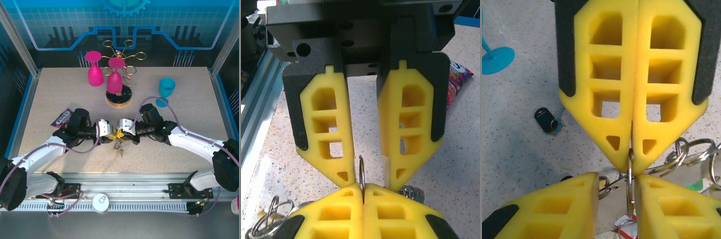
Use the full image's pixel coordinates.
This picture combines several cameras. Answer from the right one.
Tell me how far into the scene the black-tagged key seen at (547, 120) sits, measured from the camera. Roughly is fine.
about 30 centimetres
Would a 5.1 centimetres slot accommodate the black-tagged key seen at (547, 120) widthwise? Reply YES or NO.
YES
